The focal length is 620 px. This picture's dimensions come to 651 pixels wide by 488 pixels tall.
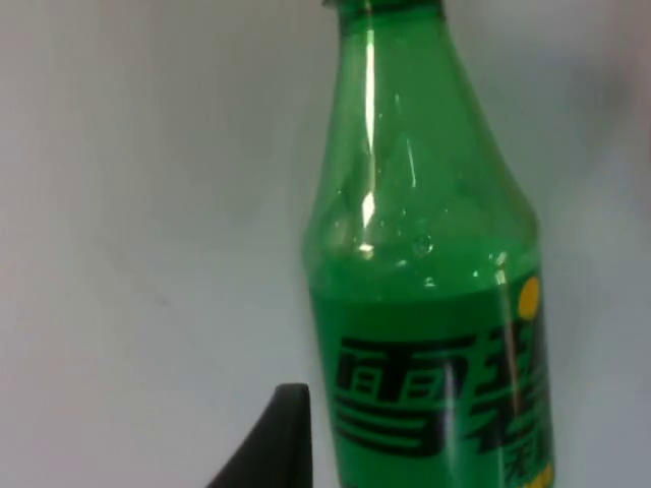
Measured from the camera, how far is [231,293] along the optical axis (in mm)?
194

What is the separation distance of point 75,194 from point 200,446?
8.8 cm

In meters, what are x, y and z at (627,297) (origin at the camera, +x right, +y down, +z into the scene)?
(0.100, 0.014, 0.212)

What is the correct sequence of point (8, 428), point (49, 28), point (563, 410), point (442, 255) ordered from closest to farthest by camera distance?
point (442, 255)
point (49, 28)
point (8, 428)
point (563, 410)

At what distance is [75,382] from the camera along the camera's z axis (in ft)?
0.636

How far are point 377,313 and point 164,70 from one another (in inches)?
3.72

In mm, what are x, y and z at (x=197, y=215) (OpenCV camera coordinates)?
(-40, -12, 188)

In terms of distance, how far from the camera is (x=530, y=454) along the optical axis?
0.155 m

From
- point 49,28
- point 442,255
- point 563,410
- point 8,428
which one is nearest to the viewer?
point 442,255

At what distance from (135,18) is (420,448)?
138mm

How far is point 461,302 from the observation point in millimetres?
141

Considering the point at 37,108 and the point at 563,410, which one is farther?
the point at 563,410

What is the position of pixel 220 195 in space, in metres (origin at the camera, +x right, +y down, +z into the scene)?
(-0.033, -0.018, 0.188)

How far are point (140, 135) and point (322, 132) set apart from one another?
0.053m

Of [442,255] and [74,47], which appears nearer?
[442,255]

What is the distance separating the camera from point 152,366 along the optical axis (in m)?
0.196

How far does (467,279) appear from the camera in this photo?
0.143 meters

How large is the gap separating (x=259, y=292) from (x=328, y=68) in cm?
7.1

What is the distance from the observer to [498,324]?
5.69 inches

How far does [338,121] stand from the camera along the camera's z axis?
0.572 feet

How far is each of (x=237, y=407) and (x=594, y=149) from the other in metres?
0.141

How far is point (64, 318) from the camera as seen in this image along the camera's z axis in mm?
189

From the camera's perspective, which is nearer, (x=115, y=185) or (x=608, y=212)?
(x=115, y=185)
